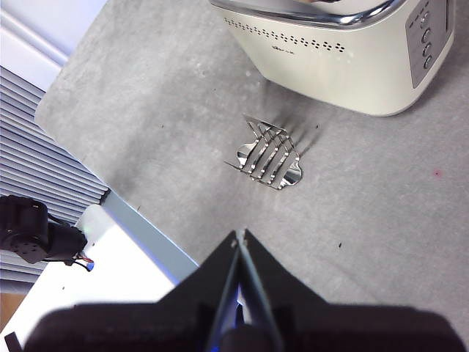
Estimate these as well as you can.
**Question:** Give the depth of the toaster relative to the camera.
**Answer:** 31.4 cm

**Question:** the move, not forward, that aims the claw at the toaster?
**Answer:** 12.0 cm to the right, then 6.3 cm up

